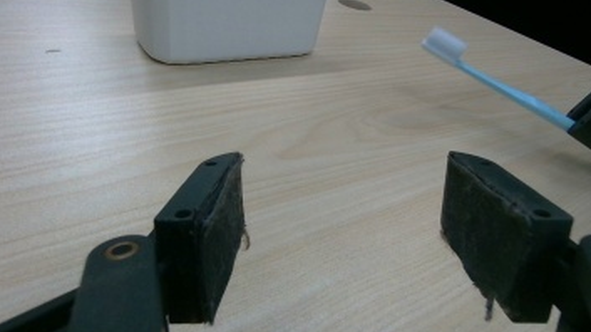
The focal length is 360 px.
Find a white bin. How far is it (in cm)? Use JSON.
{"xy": [230, 4], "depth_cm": 25.0}
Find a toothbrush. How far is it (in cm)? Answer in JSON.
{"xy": [441, 42], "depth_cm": 25.4}
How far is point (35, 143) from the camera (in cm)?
17.0
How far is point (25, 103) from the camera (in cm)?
19.2
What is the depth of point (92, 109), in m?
0.199
